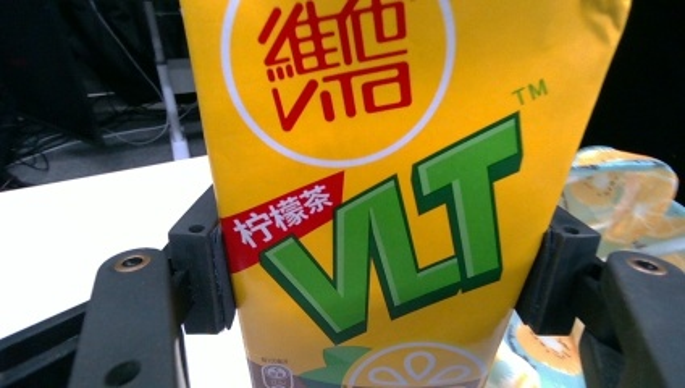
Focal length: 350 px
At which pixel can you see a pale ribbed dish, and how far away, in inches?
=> Not in frame
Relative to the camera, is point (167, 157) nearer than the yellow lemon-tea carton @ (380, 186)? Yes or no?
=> No
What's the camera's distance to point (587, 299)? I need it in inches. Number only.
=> 2.9
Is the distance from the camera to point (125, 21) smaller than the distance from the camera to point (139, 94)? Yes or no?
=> Yes
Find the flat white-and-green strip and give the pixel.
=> No flat white-and-green strip visible
